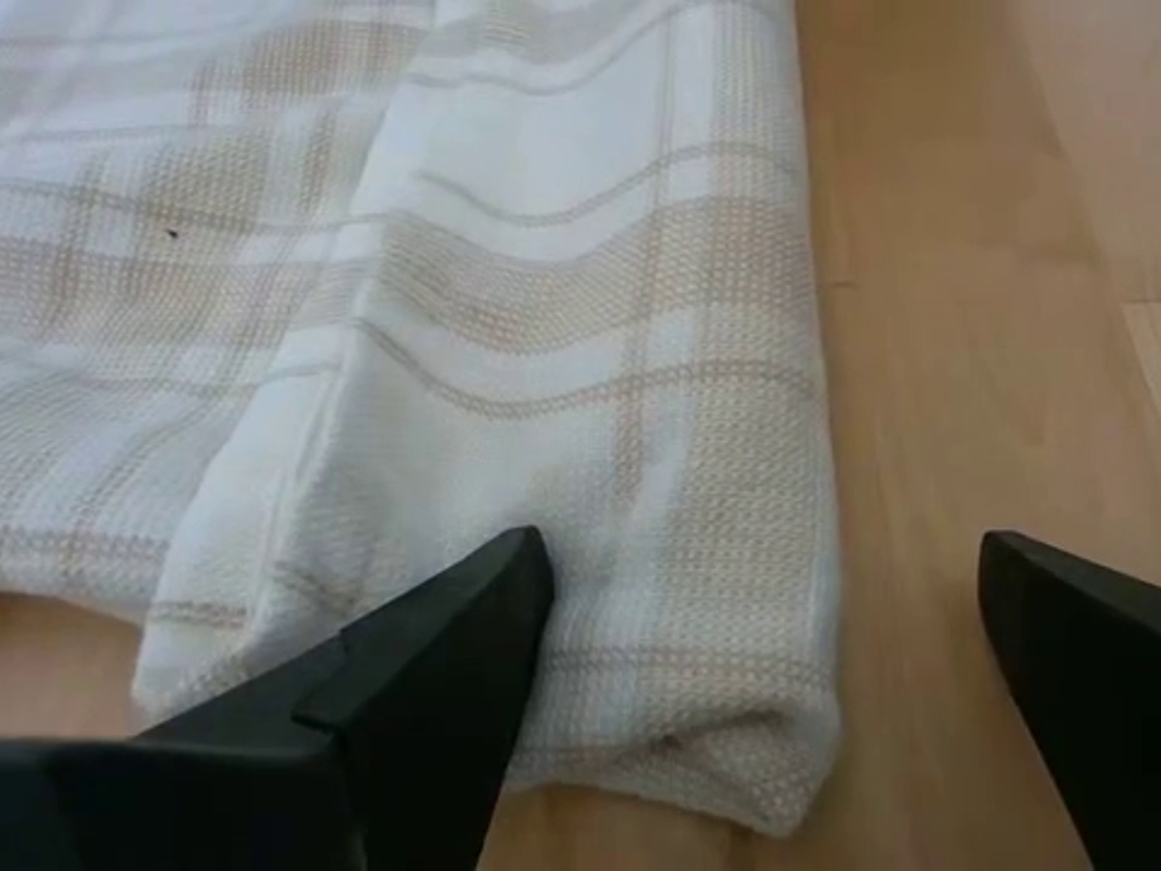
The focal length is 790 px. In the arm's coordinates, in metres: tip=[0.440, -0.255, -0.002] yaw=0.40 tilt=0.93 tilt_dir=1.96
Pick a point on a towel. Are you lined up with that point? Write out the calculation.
Towel: pixel (356, 255)
Where the gripper would land if it went straight down: (756, 579)
Error right in the image ≈ -0.064 m
Error up in the image ≈ 0.053 m
Image right, in the arm's axes = (cos(yaw), sin(yaw)) = (cos(0.40), sin(0.40)) = (0.921, 0.389)
Image up, in the arm's axes = (-sin(yaw), cos(yaw)) = (-0.389, 0.921)
Move = error right × image right + error up × image up = -0.064 × (0.921, 0.389) + 0.053 × (-0.389, 0.921) = (-0.080, 0.024) m
Target = tip + move = (0.440, -0.255) + (-0.080, 0.024) = (0.360, -0.231) m
Length of the move = √((-0.080)² + 0.024²) = 0.084 m
Lined up (within 0.02 m)? 0.084 ≥ 0.02, so no
